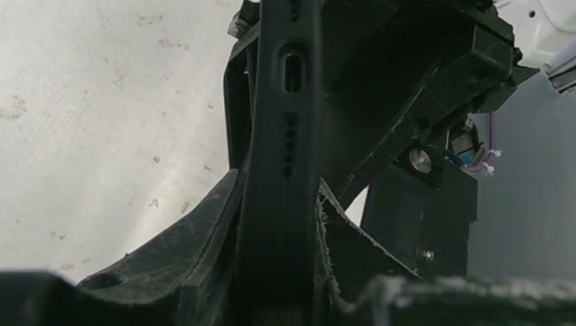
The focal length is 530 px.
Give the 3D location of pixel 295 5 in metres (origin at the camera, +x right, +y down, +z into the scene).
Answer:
(0.001, -0.031, 0.100)

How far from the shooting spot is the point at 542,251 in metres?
0.627

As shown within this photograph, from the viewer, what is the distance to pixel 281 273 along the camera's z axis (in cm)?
8.3

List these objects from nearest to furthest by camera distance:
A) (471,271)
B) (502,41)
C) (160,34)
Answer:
(502,41)
(160,34)
(471,271)

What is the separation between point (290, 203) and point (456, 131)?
1.935 ft

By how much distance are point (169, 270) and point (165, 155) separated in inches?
14.10

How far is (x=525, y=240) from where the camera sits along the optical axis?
24.40 inches

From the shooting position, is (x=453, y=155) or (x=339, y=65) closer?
(x=339, y=65)

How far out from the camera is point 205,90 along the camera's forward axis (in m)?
0.477

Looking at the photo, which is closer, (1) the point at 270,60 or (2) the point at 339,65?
(1) the point at 270,60

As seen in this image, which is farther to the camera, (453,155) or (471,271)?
(453,155)

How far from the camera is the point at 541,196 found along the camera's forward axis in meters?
0.680

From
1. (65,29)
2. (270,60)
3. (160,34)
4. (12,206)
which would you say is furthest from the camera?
(160,34)

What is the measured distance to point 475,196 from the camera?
59.8cm

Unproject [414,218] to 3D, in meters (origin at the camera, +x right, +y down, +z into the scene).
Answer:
(0.127, 0.055, 0.532)

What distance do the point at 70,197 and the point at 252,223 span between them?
0.329 meters

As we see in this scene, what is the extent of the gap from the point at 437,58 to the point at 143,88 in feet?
1.031

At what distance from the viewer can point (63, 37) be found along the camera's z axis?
42.8cm

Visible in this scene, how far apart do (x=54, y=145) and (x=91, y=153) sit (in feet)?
0.088

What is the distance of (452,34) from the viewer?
0.185 metres

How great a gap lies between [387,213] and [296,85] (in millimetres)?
439

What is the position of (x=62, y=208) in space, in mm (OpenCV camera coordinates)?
(-156, 31, 371)

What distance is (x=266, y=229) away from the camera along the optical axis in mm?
83
